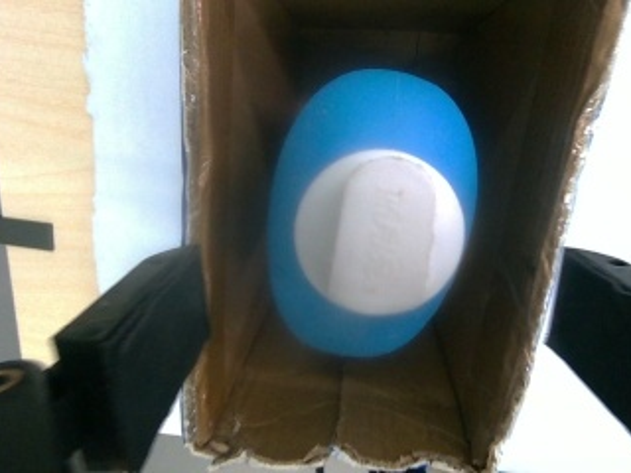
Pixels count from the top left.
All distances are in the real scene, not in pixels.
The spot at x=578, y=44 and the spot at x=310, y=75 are 17.5 centimetres apart.
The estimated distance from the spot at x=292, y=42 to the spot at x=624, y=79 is 19.3 centimetres.
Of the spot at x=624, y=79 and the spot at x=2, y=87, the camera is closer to the spot at x=624, y=79.
